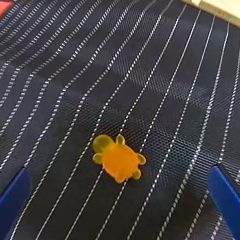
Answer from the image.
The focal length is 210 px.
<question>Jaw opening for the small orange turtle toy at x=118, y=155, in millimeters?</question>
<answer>25 millimeters.</answer>
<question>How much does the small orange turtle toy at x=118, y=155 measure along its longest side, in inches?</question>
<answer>1.7 inches.</answer>
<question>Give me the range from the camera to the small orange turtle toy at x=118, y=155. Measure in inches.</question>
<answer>5.9 inches.</answer>
